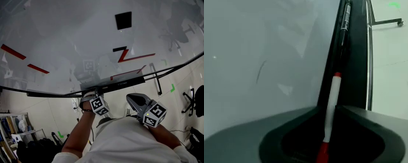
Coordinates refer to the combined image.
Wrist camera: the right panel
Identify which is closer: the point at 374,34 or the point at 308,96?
the point at 308,96

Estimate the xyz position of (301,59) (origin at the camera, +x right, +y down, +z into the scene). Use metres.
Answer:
(-0.004, -0.020, 0.098)

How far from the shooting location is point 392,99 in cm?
70.6

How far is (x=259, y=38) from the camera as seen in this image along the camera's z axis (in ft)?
0.217

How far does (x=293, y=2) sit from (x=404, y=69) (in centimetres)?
100.9

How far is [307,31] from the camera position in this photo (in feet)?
0.331

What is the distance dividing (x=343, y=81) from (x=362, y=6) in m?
0.134

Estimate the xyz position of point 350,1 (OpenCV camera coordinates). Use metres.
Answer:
(0.080, -0.149, 0.158)

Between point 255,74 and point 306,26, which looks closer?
point 255,74

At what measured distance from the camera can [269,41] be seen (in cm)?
7.2

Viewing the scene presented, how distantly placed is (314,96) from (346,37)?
0.088 meters

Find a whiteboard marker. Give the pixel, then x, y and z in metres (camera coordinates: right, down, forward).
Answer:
(332, 103), at (0.027, 0.023, 0.116)

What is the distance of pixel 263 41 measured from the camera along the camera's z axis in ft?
0.224

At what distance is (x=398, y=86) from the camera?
693mm

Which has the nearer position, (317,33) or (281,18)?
(281,18)

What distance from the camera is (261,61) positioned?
0.069 meters

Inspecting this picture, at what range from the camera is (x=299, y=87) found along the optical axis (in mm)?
99

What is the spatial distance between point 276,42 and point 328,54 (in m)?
0.079

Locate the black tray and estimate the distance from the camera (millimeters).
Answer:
(357, 43), 124 millimeters
